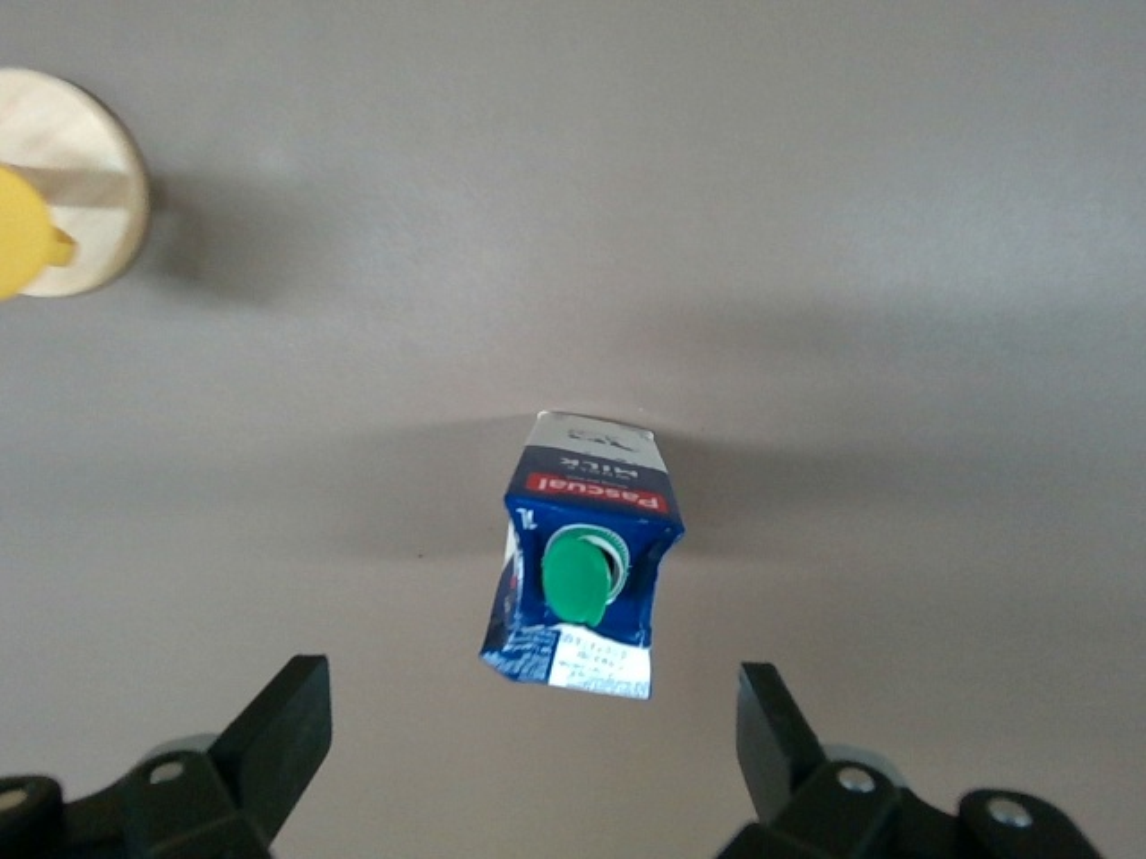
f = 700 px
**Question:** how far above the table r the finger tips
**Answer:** 28.9 cm

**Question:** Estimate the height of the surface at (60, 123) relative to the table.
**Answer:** 1.6 cm

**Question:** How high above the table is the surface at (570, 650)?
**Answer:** 19.5 cm

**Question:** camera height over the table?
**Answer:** 43.7 cm

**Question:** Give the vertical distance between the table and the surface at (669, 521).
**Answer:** 18.2 cm

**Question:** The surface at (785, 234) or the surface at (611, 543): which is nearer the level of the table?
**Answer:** the surface at (785, 234)

